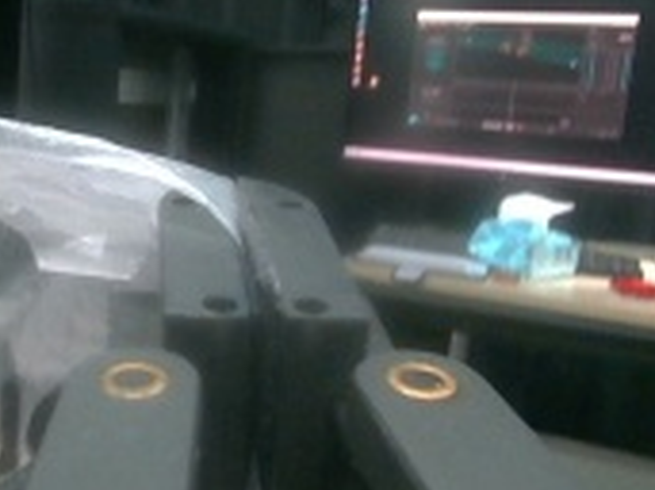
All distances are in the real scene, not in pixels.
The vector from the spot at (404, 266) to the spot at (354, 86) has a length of 0.49 m.
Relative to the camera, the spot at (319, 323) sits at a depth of 0.08 m.
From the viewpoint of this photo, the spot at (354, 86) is 1.65 m away.
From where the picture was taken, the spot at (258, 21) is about 2.12 m away.
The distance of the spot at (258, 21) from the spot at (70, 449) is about 2.15 m.
